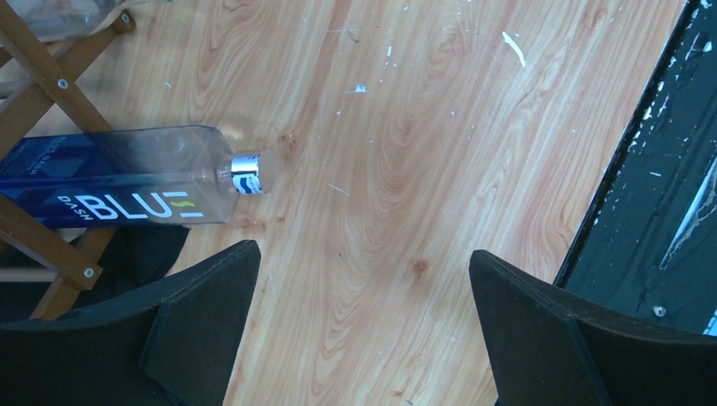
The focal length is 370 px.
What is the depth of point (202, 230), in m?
0.371
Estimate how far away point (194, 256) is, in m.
0.376
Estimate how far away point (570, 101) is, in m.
0.307
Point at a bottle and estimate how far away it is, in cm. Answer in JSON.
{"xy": [153, 177], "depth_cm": 25.7}
